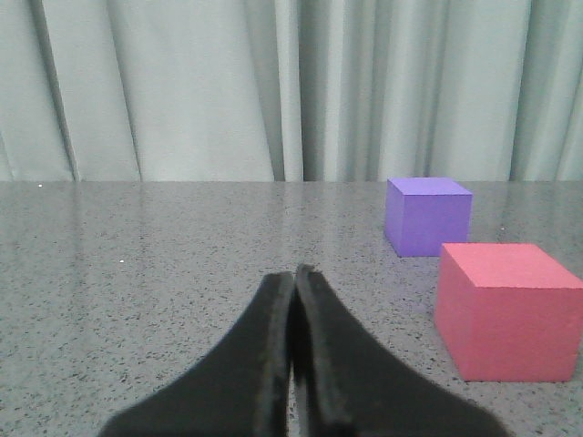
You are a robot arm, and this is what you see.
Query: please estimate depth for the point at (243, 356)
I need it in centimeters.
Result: Maybe 7.5 cm.
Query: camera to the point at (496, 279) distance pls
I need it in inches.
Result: Roughly 9.6 in.
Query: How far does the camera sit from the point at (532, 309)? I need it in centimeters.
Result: I'd estimate 23.9 cm.
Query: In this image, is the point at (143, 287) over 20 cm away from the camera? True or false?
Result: true
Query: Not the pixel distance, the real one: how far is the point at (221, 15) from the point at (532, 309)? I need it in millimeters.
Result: It's about 522 mm.
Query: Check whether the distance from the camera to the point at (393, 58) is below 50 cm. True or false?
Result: false
